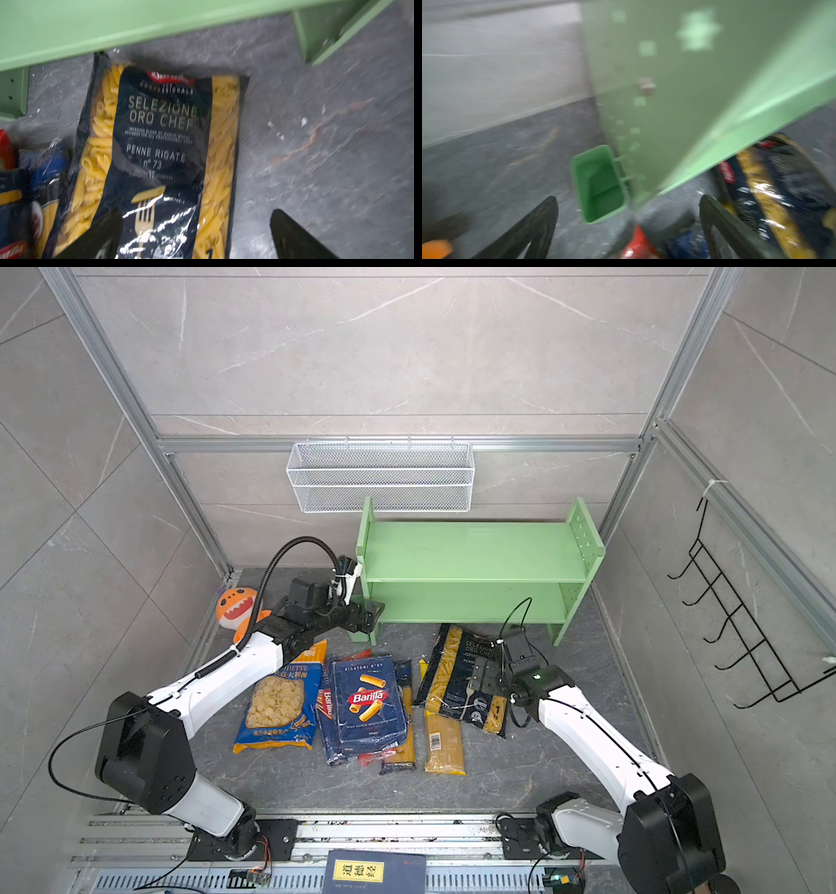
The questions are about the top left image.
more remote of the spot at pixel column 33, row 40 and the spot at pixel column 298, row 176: the spot at pixel column 298, row 176
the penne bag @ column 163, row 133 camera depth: 16.2 centimeters
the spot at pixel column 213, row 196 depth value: 16.9 centimeters
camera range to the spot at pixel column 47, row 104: 25.3 centimeters
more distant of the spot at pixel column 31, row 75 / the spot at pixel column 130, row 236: the spot at pixel column 31, row 75
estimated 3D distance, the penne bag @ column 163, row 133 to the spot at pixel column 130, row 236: 10.4 centimeters
